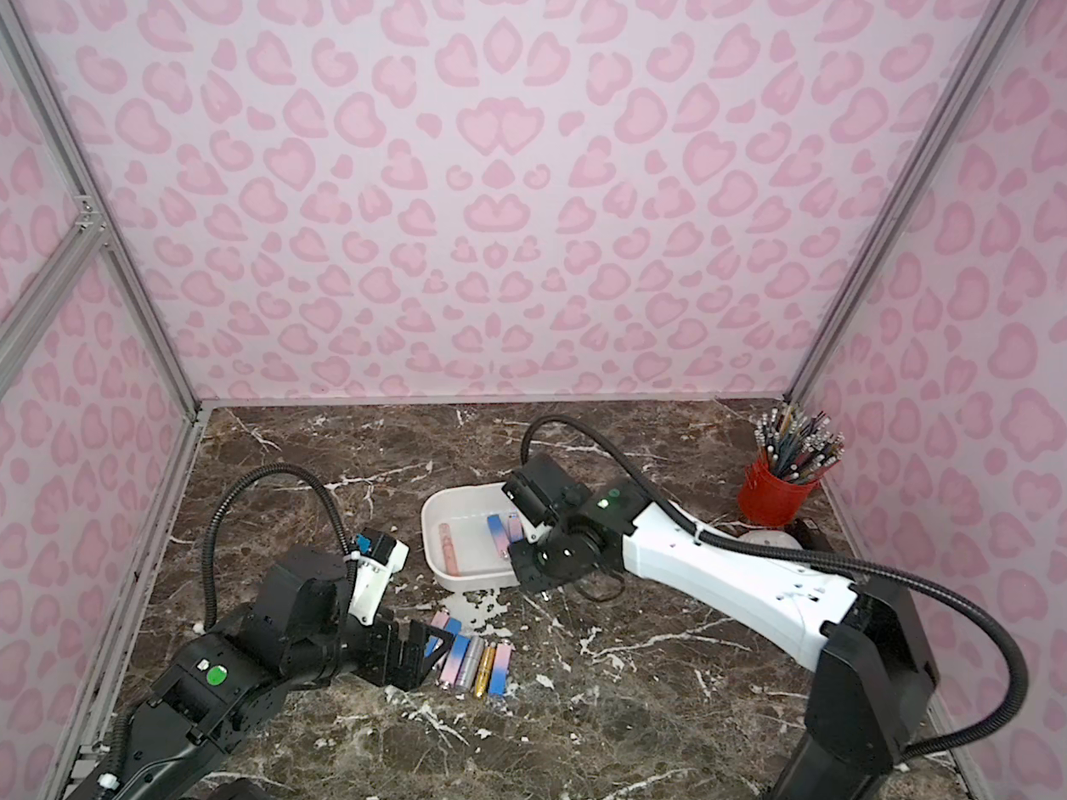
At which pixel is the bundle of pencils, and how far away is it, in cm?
(802, 447), 92.6 cm
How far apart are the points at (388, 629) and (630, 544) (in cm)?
24.4
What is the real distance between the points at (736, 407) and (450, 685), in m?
0.771
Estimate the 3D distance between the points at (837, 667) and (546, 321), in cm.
81.0
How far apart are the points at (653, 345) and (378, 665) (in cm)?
82.6
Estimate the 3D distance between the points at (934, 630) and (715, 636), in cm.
32.2
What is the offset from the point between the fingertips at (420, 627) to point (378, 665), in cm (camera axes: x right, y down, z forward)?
-3.4, 1.0, -10.1
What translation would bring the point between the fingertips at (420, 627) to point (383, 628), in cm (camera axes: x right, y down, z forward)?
-2.9, -2.7, -10.3
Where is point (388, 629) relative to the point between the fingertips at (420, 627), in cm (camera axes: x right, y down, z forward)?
-2.4, -2.7, -10.7
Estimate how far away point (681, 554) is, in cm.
54.7
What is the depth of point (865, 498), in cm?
109.5
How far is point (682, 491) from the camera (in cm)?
110.3
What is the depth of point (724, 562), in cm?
52.8
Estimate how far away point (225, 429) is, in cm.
120.4
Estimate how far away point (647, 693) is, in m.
0.877
